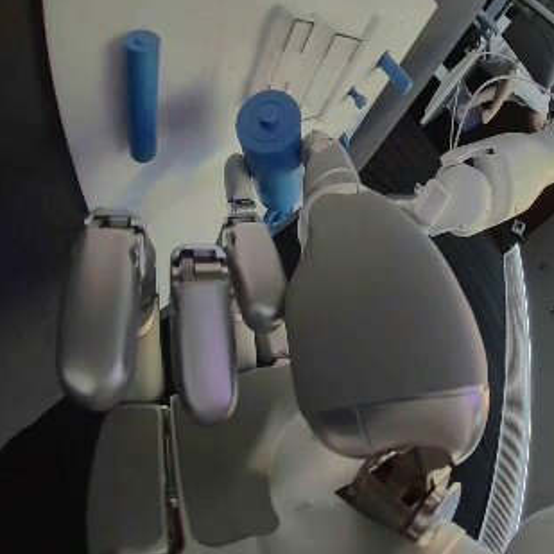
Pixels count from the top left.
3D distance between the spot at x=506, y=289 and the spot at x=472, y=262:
86.1 cm.
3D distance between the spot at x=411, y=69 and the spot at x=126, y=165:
45.5 cm.
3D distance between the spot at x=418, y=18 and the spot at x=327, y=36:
20.6 cm.
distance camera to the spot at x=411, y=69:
31.8 cm.
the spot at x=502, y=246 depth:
214.7 cm.
